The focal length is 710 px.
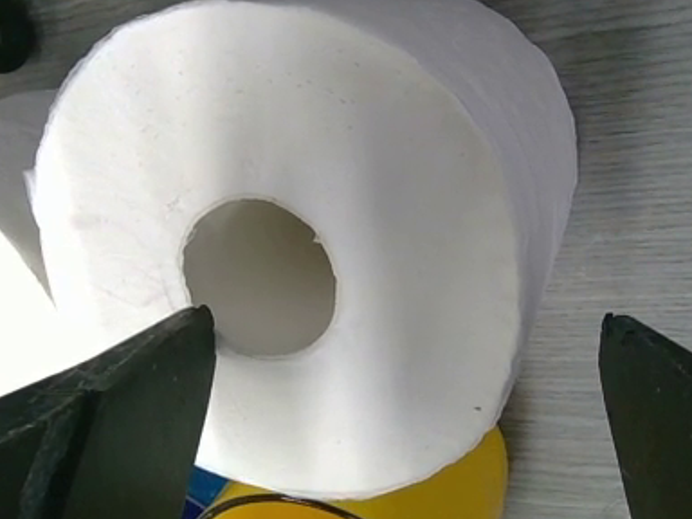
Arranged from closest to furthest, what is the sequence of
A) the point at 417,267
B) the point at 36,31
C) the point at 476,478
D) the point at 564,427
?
the point at 417,267 → the point at 476,478 → the point at 564,427 → the point at 36,31

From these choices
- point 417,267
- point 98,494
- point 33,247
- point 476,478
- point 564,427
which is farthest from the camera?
point 564,427

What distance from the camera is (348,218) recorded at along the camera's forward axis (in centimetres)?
13.0

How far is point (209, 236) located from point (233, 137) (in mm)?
24

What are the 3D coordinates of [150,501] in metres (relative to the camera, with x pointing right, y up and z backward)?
(-0.031, -0.039, -0.117)

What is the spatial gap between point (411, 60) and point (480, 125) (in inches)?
0.61

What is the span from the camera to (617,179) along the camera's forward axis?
208mm

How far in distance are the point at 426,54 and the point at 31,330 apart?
11.7 centimetres

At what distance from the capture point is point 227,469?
0.545 ft

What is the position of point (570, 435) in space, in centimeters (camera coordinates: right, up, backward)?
(8.1, -6.3, -24.7)

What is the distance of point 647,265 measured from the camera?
0.701 feet

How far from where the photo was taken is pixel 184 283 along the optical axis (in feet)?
0.492

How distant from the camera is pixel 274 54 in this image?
0.122 meters

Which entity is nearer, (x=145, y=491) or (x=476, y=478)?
(x=145, y=491)

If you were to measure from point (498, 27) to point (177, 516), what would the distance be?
0.461ft

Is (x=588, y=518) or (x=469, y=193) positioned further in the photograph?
(x=588, y=518)

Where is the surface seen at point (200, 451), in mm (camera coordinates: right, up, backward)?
(-33, -44, -166)

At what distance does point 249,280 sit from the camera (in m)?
0.152

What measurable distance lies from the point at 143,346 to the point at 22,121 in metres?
0.113

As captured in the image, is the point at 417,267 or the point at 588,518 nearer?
the point at 417,267

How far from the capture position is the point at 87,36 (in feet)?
0.855

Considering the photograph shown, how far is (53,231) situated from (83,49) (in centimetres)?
13.0

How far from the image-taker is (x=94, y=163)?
0.484 feet
